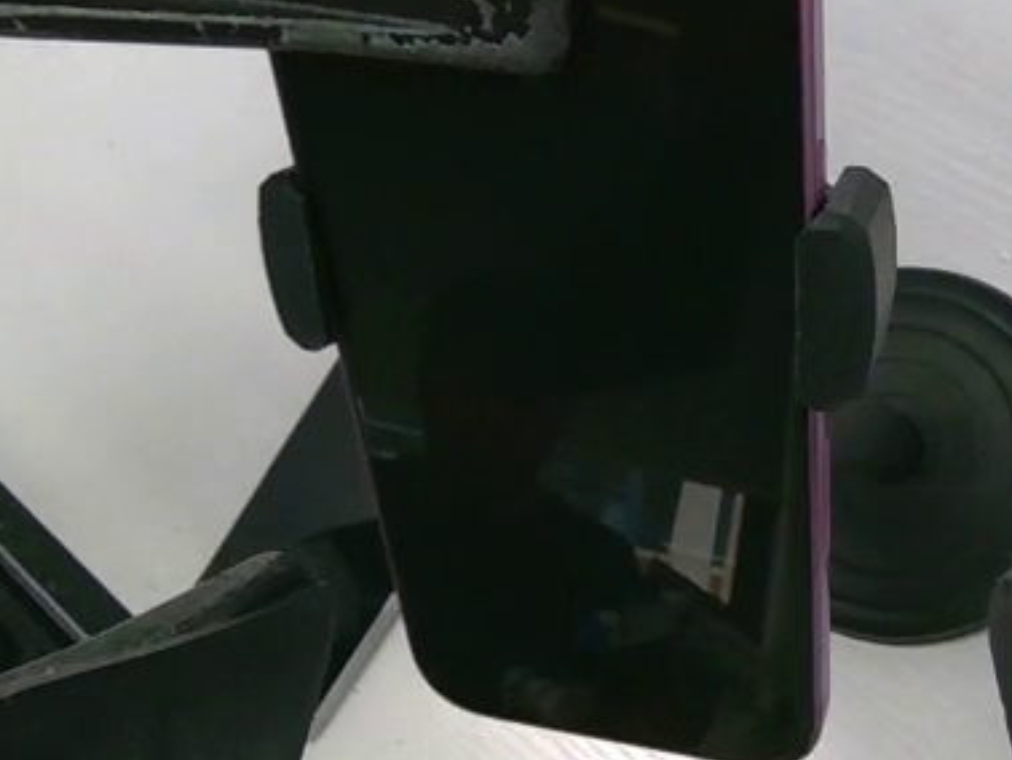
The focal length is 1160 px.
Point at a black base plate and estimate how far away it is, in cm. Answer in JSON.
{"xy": [965, 440], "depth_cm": 34.3}
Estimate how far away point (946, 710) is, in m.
0.337
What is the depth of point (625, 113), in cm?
13.4
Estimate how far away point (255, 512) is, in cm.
41.3
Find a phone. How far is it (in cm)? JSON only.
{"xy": [563, 212], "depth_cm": 14.2}
